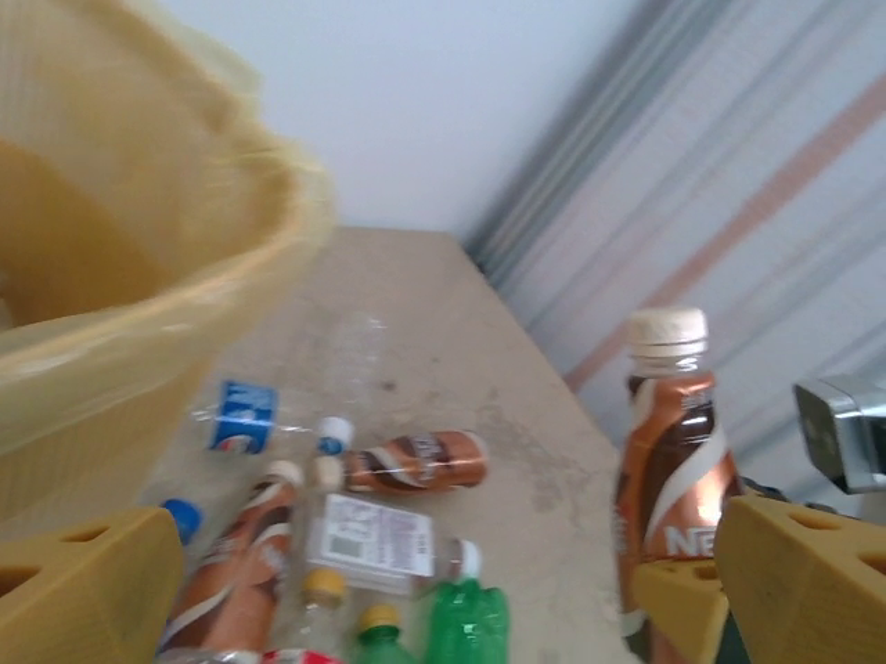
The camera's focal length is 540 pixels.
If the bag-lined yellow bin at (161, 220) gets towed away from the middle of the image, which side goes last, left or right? Right.
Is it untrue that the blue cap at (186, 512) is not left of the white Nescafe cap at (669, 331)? Yes.
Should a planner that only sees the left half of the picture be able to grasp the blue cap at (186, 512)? Yes.
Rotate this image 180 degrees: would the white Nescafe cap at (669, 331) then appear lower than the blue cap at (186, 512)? Yes.
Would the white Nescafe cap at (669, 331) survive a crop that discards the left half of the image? Yes.
